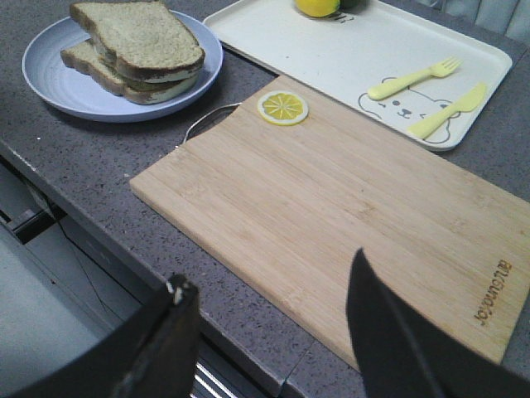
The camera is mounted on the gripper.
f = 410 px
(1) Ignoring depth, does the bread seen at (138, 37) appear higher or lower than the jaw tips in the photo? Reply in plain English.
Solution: The bread seen at (138, 37) is higher in the photo.
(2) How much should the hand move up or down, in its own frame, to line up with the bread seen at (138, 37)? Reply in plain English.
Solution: To bring the jaws onto the bread seen at (138, 37) vertically in the wrist view, the gripper should travel 2.7 inches up.
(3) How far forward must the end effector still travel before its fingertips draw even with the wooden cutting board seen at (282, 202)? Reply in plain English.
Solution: The gripper's remaining advance to be level with the wooden cutting board is 9.8 inches.
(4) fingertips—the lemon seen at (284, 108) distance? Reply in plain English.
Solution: The lemon seen at (284, 108) sits 14.3 inches from the gripper's fingertips.
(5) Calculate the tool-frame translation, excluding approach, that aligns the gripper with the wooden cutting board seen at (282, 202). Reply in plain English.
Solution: To center the wooden cutting board seen at (282, 202) on the tool axis, the gripper moves 0.5 inches right and 2.9 inches down.
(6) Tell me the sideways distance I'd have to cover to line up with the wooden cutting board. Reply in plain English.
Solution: Laterally, the wooden cutting board lies away from the gripper tips by 0.5 inches right.
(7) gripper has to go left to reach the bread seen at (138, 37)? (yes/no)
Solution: yes
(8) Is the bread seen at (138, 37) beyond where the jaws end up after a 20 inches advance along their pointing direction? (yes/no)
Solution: no
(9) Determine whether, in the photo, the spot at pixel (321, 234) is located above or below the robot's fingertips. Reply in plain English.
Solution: In the photo, the spot at pixel (321, 234) is above the robot's fingertips.
